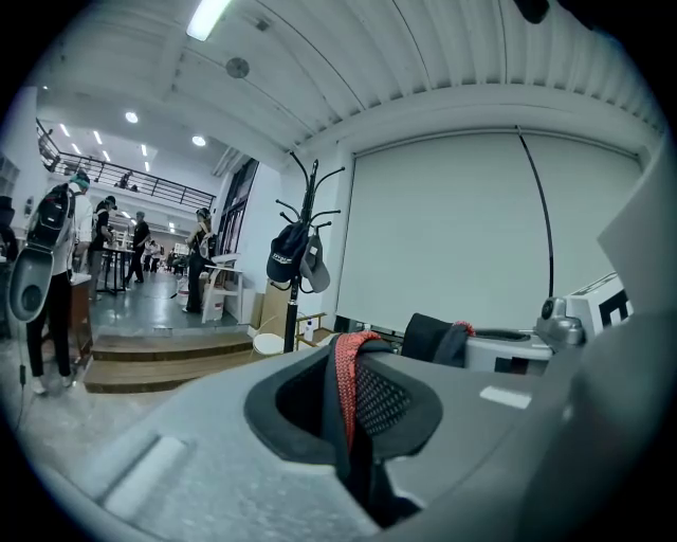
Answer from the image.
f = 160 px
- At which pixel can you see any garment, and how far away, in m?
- (344, 384), 0.08 meters
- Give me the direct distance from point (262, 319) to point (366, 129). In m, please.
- 2.52 meters
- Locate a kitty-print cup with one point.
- This photo doesn't show any kitty-print cup.
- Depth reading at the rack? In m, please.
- Roughly 0.71 meters.
